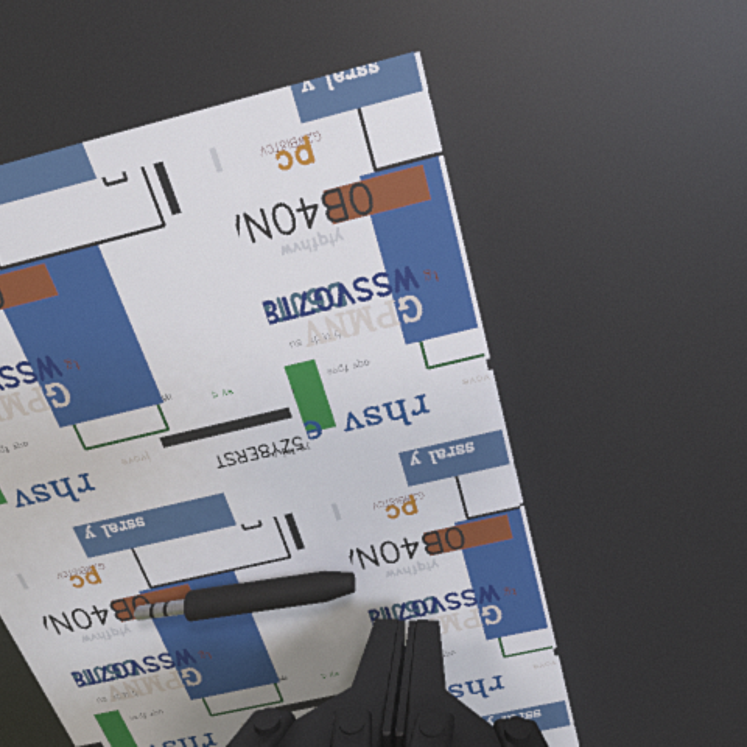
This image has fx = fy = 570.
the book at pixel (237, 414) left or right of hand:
Left.
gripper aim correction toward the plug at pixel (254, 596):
3.8 centimeters to the left and 1.1 centimeters up.
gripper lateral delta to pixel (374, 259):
0.7 centimeters to the left.
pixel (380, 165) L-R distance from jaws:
0.5 centimeters to the left.
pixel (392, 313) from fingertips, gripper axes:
0.3 centimeters to the left, 7.9 centimeters up and 1.6 centimeters forward.
